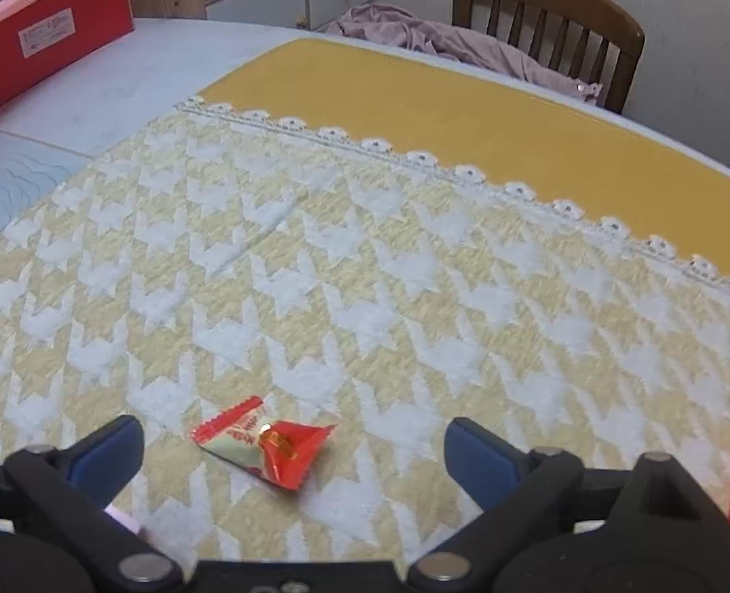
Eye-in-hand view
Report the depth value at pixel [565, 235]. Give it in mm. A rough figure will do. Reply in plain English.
Along the camera's viewing axis, pixel [565, 235] is 298mm out.
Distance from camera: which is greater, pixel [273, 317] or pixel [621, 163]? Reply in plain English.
Comparing pixel [621, 163] and pixel [273, 317], the more distant object is pixel [621, 163].
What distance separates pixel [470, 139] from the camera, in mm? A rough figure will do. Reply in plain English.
The picture puts pixel [470, 139] at a depth of 365mm.
